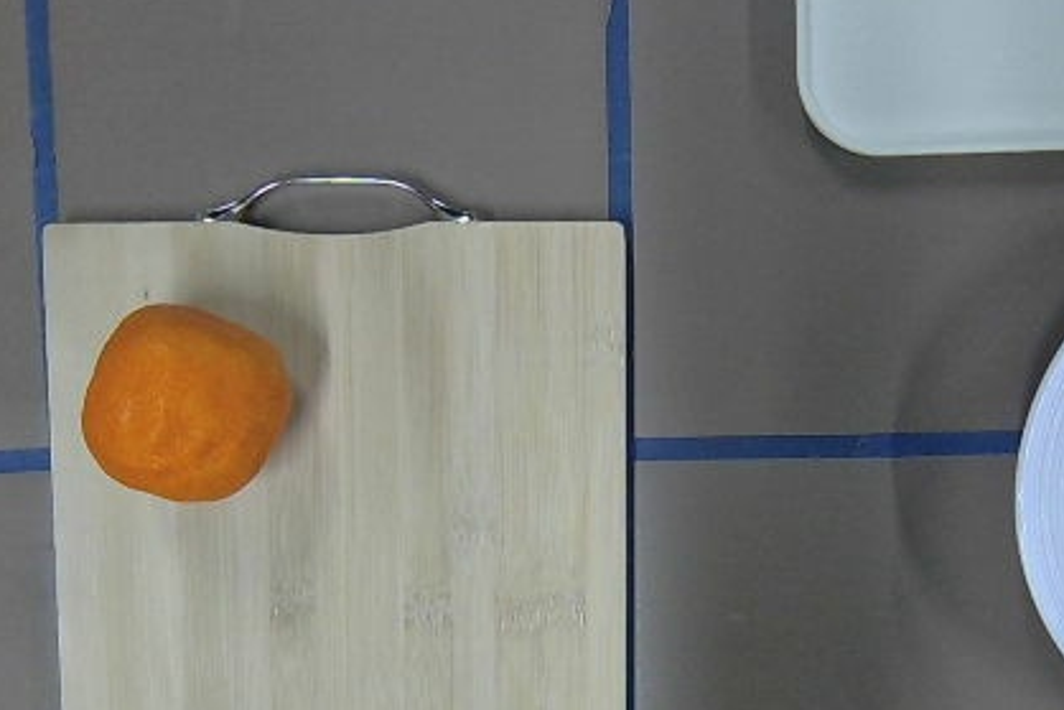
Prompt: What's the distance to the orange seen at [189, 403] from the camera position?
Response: It's about 42 centimeters away.

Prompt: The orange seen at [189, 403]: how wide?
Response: 7 centimeters, roughly.

